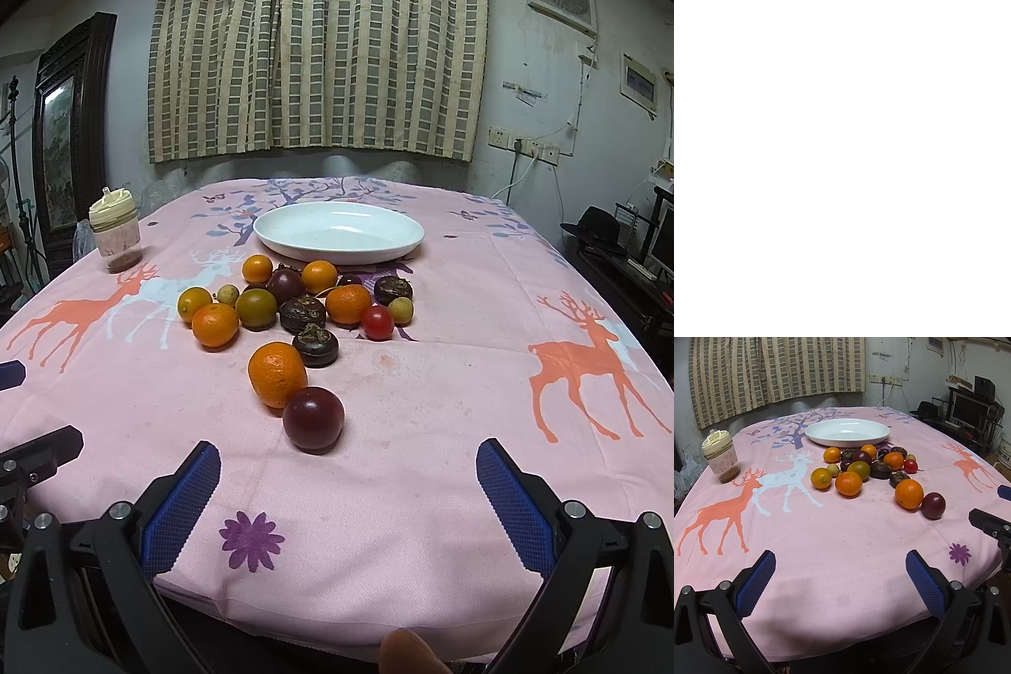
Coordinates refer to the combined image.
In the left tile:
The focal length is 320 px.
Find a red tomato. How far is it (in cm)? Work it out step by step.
Location: (377, 323)
Opposite edges: (377, 305), (377, 341)
Span in pixels = 341 - 305 = 36 px
True span ~ 3.3 cm
Distance from the camera = focal length * true span / span in pixels = 320 * 3.3 / 36 = 29.3 cm
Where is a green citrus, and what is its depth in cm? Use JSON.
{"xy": [256, 307], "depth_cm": 27.9}
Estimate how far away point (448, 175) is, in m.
1.143
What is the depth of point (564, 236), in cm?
117.4
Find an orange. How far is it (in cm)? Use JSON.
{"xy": [278, 373], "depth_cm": 20.0}
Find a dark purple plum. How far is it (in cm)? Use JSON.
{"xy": [313, 419], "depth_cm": 18.1}
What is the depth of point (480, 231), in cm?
54.7
